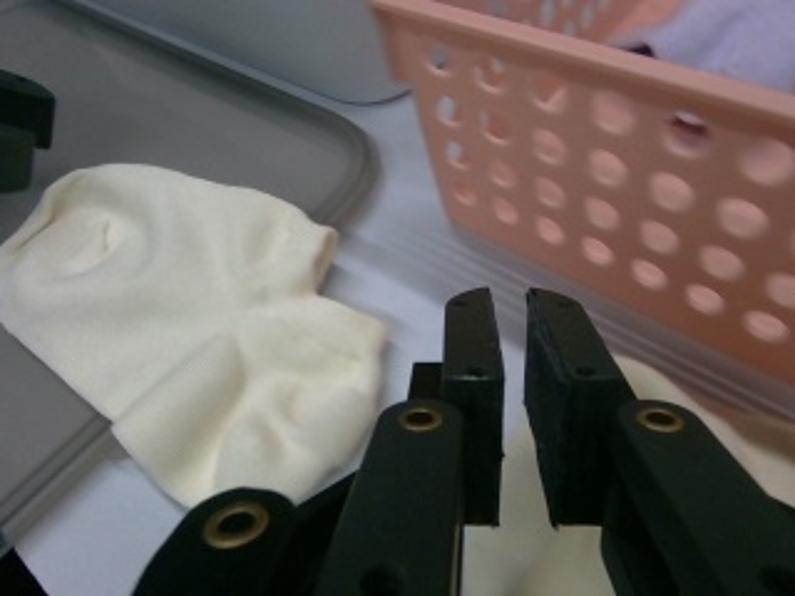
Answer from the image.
[request] The cream sock width in cm?
[reply] 8.0
[request] I'd like to know the distance between the pink perforated basket at pixel column 706, row 249 and the cream sock at pixel column 187, row 324. Use cm.
[reply] 14.1
